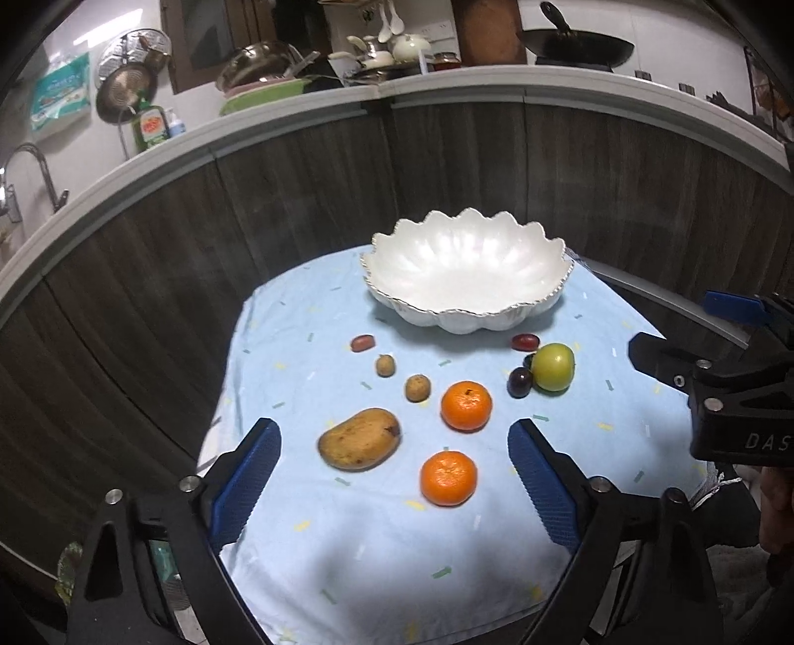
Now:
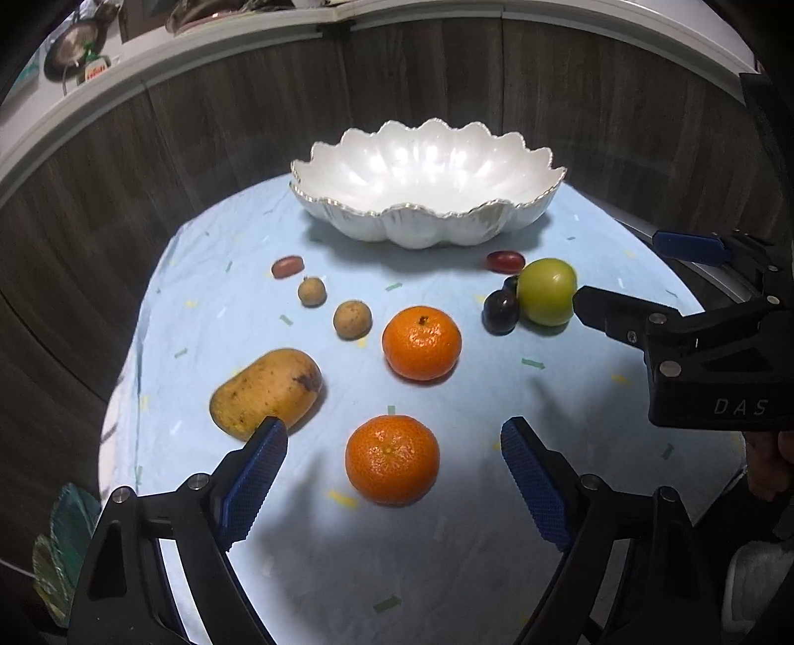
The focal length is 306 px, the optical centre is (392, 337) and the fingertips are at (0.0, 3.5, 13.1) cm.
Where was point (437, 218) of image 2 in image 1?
[478, 317]
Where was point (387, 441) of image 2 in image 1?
[447, 465]
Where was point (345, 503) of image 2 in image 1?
[416, 506]
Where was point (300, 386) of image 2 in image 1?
[389, 433]
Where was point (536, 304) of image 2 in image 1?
[544, 376]
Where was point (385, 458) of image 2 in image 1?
[446, 475]
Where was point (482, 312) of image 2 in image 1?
[507, 382]
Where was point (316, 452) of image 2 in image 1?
[397, 476]
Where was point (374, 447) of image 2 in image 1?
[439, 469]
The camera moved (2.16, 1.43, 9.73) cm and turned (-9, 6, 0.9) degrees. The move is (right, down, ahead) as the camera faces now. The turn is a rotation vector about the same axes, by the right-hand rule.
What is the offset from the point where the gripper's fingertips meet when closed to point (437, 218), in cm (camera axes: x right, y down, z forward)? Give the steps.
Match in image 1: (478, 317)
Lens distortion: too large to triangulate
Depth ≈ 19.8 cm
Right of the camera ≈ 3.1 cm
Down from the camera ≈ -8.2 cm
From the fingertips = (right, down, depth) - fingertips = (3.1, -8.2, 19.8) - (0.0, 3.5, 13.1) = (3.1, -11.7, 6.7) cm
If I closed now, would that point be between the fingertips? no
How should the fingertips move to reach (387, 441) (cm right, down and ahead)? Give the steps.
Match in image 1: (447, 465)
Lens distortion: too large to triangulate
Depth ≈ 13.0 cm
Right of the camera ≈ -0.2 cm
Down from the camera ≈ 4.6 cm
From the fingertips = (right, down, depth) - fingertips = (-0.2, 4.6, 13.0) - (0.0, 3.5, 13.1) = (-0.2, 1.1, -0.1) cm
If I closed now, would that point be between the fingertips? maybe
